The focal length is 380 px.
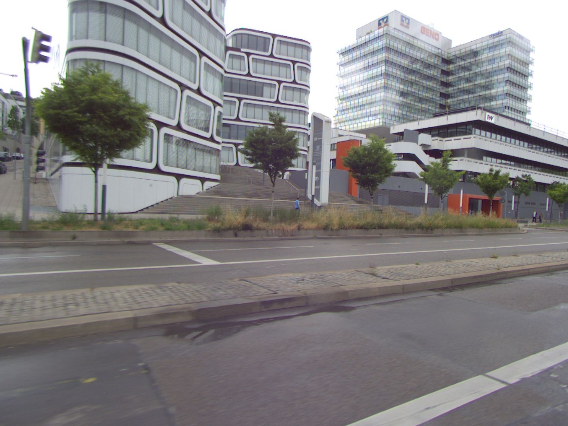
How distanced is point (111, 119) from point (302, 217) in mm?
10522

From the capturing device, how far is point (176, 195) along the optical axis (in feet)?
99.1

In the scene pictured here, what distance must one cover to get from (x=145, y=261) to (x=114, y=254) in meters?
1.82

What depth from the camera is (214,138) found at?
36.0 meters

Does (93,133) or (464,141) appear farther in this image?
(464,141)

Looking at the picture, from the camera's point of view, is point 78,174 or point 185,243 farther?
point 78,174

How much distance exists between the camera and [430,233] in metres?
25.6

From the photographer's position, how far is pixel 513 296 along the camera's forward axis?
6.93 meters

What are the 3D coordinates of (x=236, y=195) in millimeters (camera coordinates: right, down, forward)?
(-4450, -1535, 35126)

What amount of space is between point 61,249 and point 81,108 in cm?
577

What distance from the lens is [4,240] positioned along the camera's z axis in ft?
43.6

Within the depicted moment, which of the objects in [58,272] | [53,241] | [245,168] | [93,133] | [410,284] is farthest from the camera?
[245,168]

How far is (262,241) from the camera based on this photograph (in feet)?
54.1

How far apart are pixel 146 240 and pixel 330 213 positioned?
1078 centimetres

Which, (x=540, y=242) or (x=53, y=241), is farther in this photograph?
(x=540, y=242)

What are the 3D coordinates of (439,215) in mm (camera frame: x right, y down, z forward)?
(12552, 150, 30088)

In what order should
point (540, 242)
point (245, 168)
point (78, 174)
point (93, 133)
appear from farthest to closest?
1. point (245, 168)
2. point (78, 174)
3. point (540, 242)
4. point (93, 133)

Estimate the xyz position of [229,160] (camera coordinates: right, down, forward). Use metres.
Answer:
(-8.71, -8.14, 60.35)

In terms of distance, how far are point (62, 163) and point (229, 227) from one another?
14.4 m

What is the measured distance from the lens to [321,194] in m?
35.8

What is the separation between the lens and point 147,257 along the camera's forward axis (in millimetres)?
10804

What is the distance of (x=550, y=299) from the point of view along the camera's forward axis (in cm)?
669

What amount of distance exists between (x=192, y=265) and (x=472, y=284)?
21.6 feet
